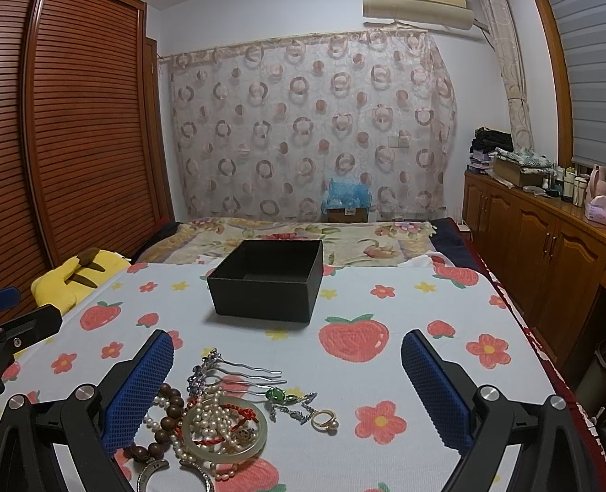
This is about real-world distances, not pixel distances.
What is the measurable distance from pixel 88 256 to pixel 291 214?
5.766 ft

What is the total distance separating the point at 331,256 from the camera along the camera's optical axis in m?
1.19

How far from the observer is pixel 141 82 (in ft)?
3.62

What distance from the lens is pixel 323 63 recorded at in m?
1.83

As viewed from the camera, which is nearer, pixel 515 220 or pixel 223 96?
pixel 515 220

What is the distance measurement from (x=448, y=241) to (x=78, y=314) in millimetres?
1368

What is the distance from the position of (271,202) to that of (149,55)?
1.73 metres

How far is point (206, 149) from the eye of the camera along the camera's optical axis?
7.097 ft

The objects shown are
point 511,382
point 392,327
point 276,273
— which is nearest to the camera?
point 511,382

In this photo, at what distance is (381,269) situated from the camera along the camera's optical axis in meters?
0.44

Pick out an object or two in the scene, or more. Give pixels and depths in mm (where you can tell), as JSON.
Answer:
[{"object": "green pendant", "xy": [278, 396], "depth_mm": 226}, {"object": "jade bangle", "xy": [227, 452]}, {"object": "hair comb", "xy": [239, 370], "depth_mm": 265}, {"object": "gold ring", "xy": [324, 420]}]

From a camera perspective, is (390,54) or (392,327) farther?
(390,54)

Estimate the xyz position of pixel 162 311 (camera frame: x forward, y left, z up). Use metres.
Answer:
(0.368, 0.204, -0.095)

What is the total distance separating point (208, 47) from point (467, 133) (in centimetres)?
222.3

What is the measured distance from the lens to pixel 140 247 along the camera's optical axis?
1.18 m

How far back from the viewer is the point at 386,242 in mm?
1278

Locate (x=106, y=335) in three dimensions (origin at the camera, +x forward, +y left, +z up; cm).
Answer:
(31.1, 27.5, -12.4)

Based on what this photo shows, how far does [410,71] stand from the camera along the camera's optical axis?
174.3 centimetres
